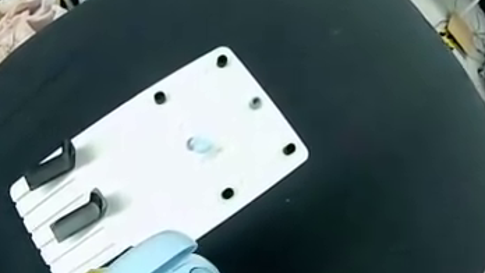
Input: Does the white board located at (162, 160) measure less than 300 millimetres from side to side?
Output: Yes.
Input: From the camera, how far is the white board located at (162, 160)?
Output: About 0.293 metres.
